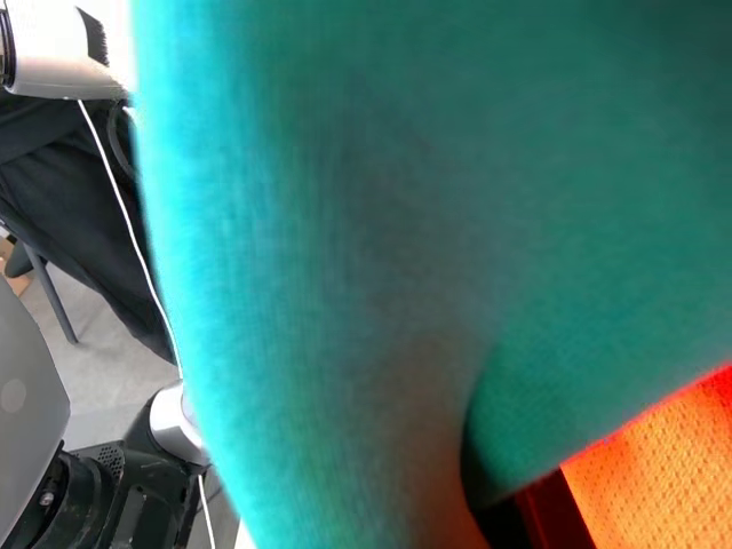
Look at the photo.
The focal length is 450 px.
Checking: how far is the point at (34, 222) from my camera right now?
78.0 cm
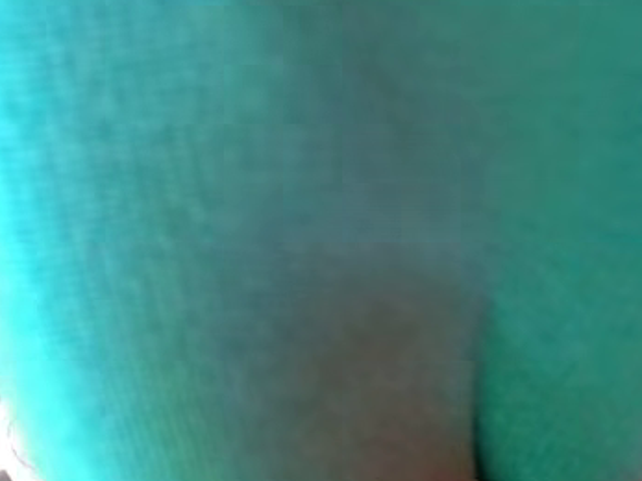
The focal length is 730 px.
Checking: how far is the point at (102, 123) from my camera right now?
4.8 cm
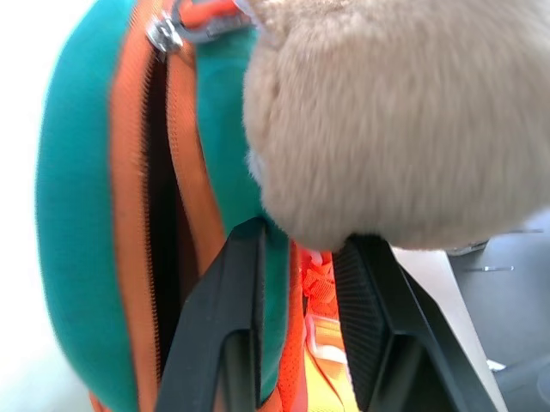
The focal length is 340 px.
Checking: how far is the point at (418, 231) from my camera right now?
7.2 cm
